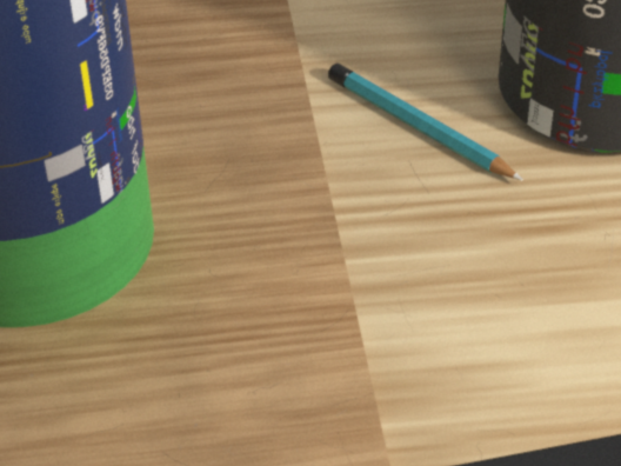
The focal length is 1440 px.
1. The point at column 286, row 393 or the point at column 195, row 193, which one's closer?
The point at column 286, row 393
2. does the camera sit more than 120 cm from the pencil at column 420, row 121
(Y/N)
N
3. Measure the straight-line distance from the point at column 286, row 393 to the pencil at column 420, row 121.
About 14.2 cm
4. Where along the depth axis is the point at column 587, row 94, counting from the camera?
About 52.6 cm
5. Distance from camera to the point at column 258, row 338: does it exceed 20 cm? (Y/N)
Y
